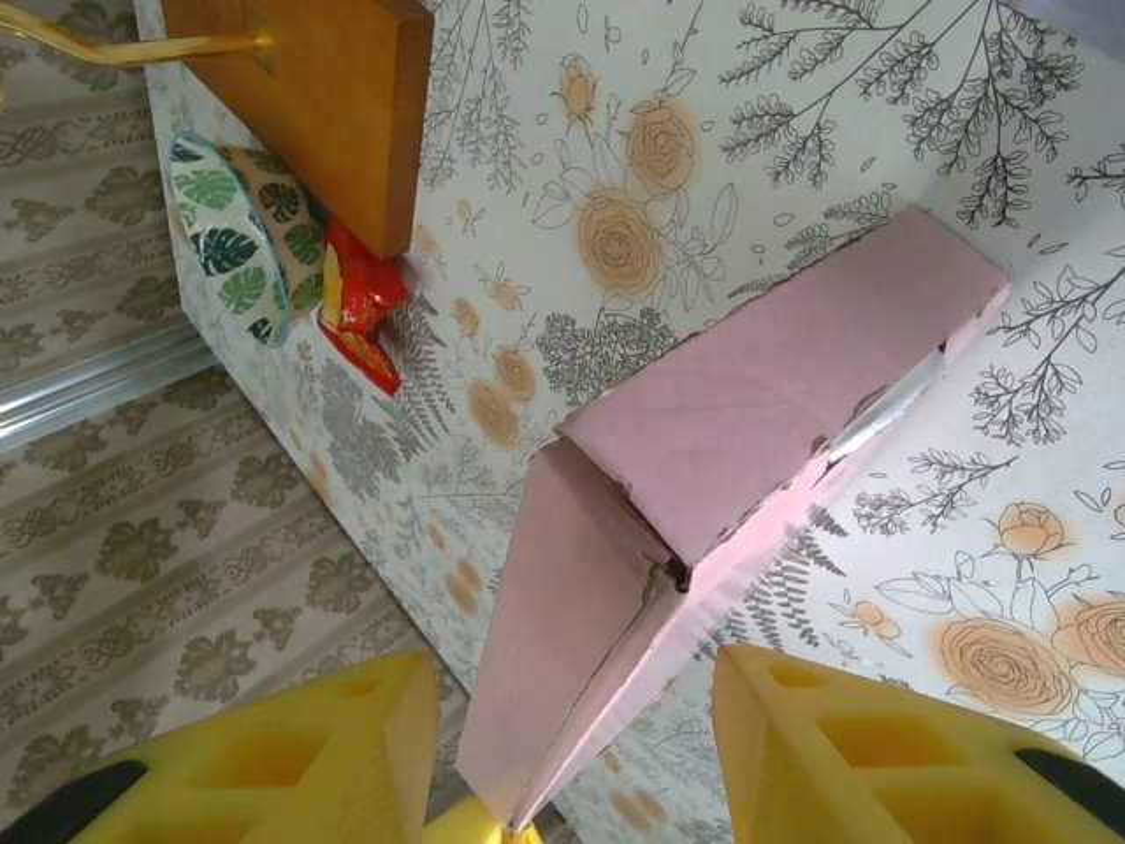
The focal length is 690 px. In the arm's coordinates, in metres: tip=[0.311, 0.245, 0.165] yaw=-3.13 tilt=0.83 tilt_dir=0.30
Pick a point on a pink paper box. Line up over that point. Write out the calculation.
Pink paper box: at (674, 484)
Where the gripper would land: (665, 603)
Gap right in the image ≈ -0.008 m
Gap up in the image ≈ 0.014 m
Image right, in the arm's axes = (cos(yaw), sin(yaw)) = (cos(-3.13), sin(-3.13)) = (-1.000, -0.012)
Image up, in the arm's axes = (-sin(yaw), cos(yaw)) = (0.012, -1.000)
Move = gap right * image right + gap up * image up = -0.008 * (-1.000, -0.012) + 0.014 * (0.012, -1.000) = (0.008, -0.014) m
Target = tip + move = (0.311, 0.245) + (0.008, -0.014) = (0.319, 0.231) m
Length of the move = sqrt(0.008^2 + (-0.014)^2) = 0.016 m
Lined up already (within 0.02 m)? 0.016 < 0.02, so yes
